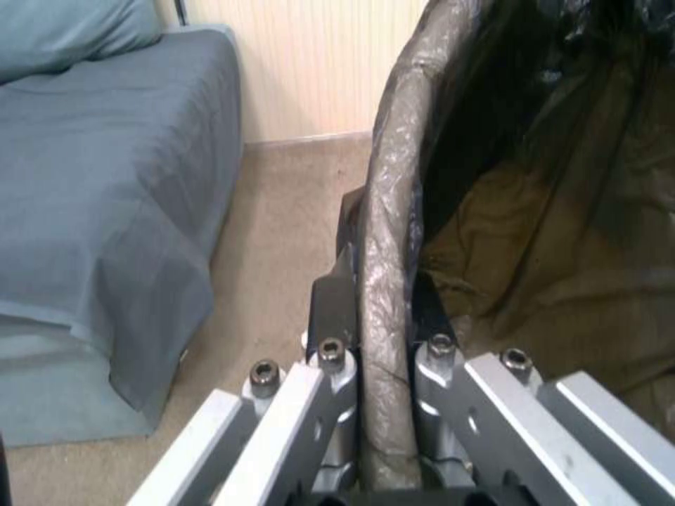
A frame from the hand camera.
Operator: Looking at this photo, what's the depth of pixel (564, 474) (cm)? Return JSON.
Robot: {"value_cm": 6.1}
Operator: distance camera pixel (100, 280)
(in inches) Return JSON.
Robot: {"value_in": 13.3}
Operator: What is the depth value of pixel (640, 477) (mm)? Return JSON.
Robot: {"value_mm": 65}
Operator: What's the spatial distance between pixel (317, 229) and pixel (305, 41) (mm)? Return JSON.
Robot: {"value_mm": 436}
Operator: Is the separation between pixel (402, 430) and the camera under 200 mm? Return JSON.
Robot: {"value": true}
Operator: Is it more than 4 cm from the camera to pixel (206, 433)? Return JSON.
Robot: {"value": true}
